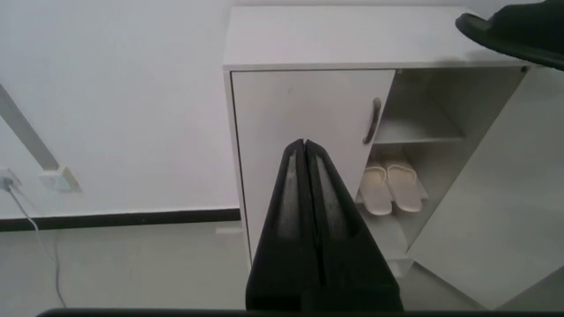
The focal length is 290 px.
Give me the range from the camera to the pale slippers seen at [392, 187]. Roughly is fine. 84 cm.
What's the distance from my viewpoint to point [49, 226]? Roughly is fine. 111 cm.
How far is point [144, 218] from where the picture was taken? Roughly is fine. 111 cm.
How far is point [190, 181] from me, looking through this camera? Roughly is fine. 101 cm.
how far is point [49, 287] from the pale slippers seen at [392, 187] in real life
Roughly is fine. 118 cm.
